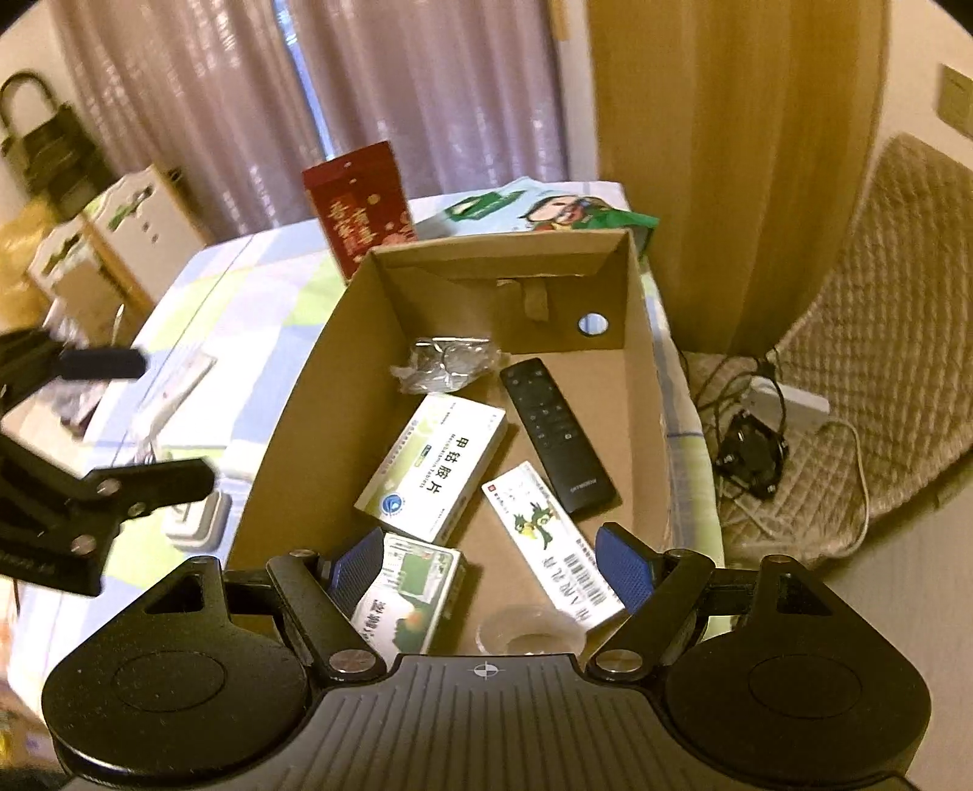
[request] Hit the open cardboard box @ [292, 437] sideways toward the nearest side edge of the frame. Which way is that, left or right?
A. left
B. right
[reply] A. left
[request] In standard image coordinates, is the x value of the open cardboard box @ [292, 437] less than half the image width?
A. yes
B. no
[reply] A. yes
